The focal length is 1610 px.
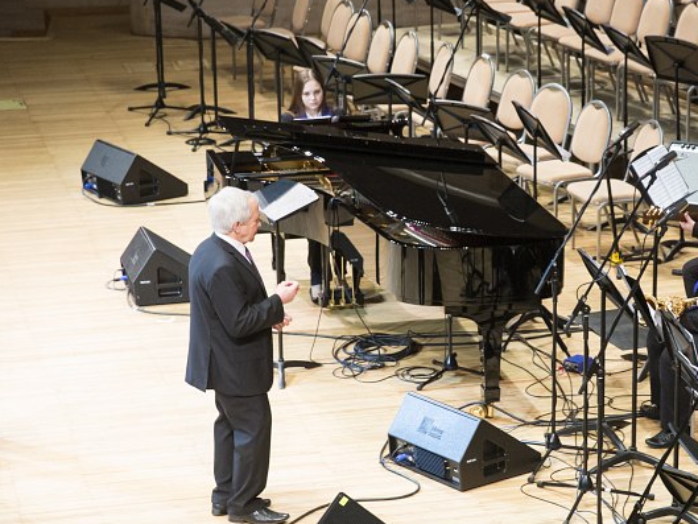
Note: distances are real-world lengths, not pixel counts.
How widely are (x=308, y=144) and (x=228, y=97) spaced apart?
5.81m

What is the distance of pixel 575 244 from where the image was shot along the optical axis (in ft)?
32.7

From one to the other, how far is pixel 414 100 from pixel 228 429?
129 inches

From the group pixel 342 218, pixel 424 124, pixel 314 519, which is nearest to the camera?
pixel 314 519

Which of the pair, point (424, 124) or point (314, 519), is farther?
point (424, 124)

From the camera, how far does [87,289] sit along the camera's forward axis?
948cm

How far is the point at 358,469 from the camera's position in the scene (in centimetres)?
701

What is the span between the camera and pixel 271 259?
1000cm

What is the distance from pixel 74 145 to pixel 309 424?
5.81m

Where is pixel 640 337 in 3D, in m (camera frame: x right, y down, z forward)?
(1.52, 0.39, 8.33)

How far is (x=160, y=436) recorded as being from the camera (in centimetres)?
742

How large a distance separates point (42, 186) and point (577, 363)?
5.07m

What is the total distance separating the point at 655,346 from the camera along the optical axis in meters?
7.09

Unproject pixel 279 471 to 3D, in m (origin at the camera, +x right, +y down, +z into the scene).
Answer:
(-0.30, 0.91, 7.01)

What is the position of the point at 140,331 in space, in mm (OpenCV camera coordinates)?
(-1117, 377, 8803)

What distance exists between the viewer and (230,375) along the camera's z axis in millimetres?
6141

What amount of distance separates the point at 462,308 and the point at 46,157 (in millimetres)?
5947

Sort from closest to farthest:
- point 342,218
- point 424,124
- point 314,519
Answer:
point 314,519
point 342,218
point 424,124

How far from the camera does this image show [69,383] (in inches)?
319

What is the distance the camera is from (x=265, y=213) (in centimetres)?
812

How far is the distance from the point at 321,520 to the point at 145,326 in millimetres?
3344

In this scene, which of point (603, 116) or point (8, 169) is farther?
point (8, 169)

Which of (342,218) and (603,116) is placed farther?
(603,116)
